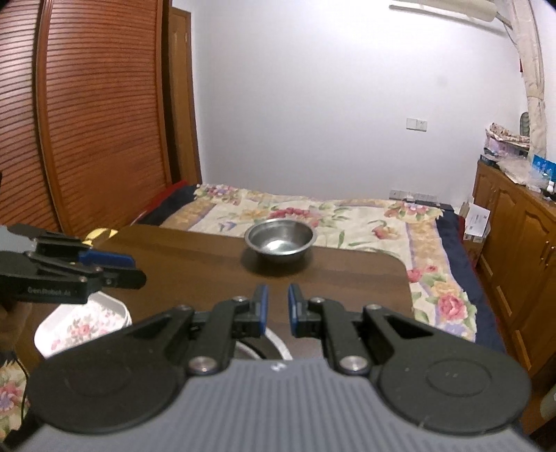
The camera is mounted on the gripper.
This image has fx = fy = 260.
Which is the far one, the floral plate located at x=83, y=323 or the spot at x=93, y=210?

The spot at x=93, y=210 is the more distant one.

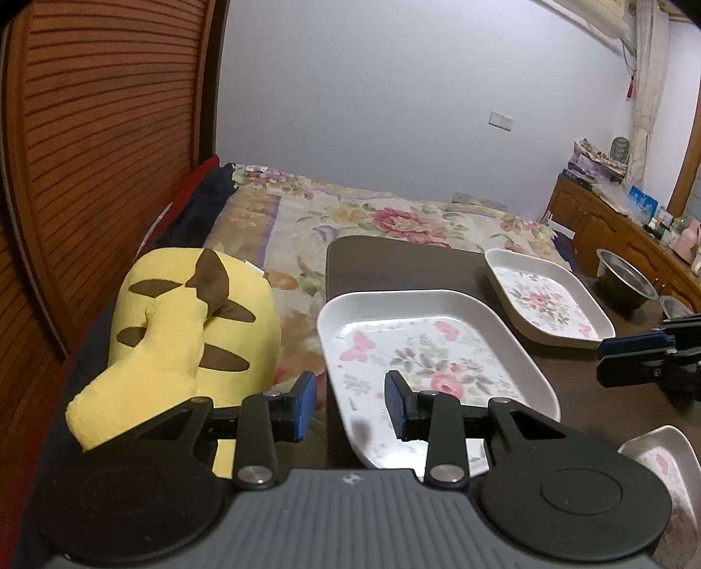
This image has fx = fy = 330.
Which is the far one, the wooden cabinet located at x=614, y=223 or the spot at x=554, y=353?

The wooden cabinet located at x=614, y=223 is the more distant one.

